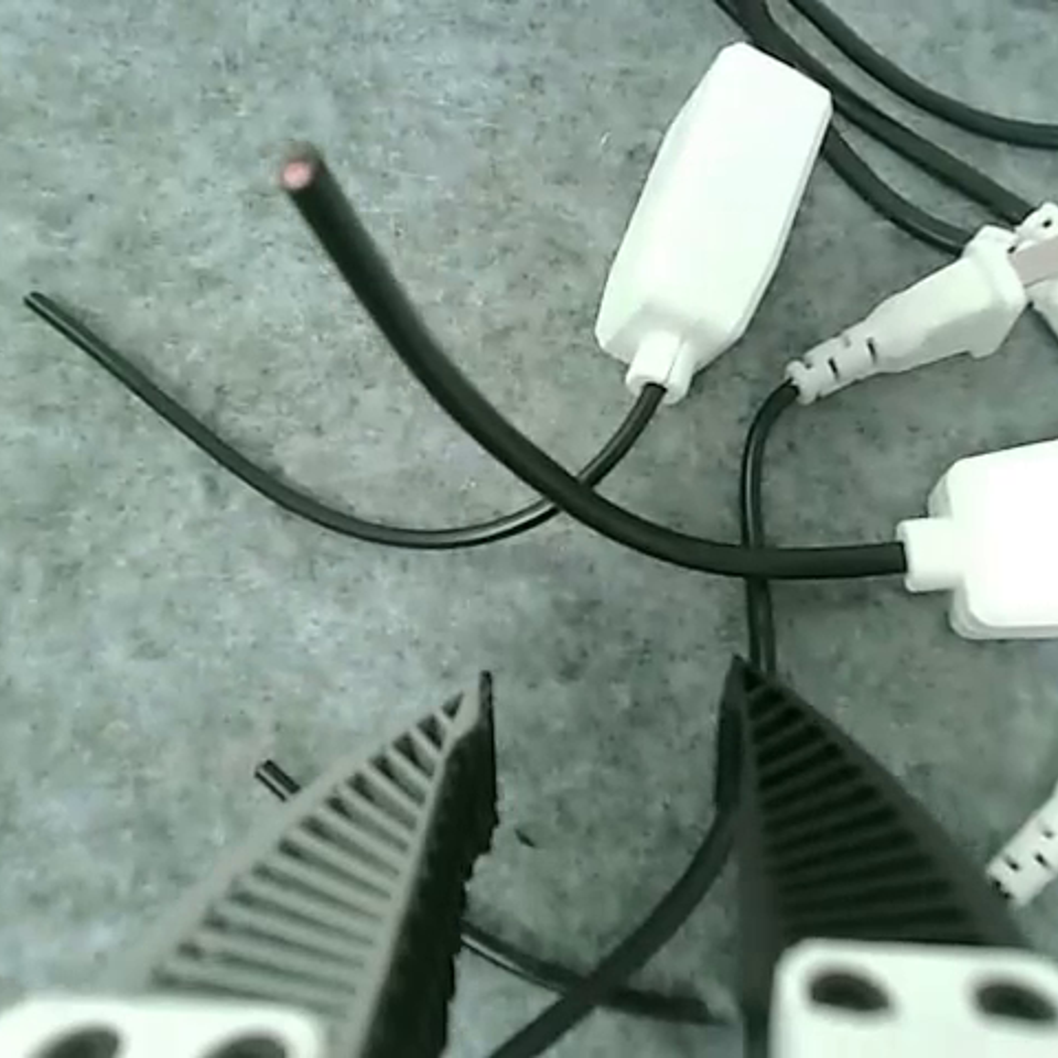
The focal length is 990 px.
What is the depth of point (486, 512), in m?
0.171
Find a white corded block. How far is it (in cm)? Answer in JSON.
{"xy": [713, 221], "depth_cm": 15.4}
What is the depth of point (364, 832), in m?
0.094
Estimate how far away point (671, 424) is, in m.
0.176
